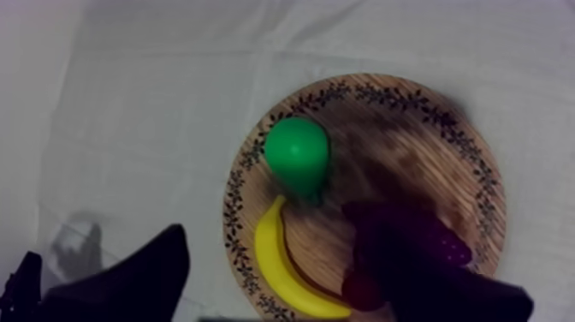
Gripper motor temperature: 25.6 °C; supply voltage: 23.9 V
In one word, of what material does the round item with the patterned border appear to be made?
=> Wood
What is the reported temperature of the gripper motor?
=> The gripper motor temperature is reported as 25.6 °C.
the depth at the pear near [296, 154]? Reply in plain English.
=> The distance from the camera to the pear near [296, 154] is 30.3 centimetres.
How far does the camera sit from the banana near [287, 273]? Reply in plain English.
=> From where the picture was taken, the banana near [287, 273] is about 32.7 centimetres away.
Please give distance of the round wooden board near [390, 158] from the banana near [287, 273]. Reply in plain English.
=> The 3D distance between the round wooden board near [390, 158] and the banana near [287, 273] comes to 15.7 centimetres.
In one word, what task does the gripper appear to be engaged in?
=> Grasping
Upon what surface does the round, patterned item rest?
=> A pale, creased cloth
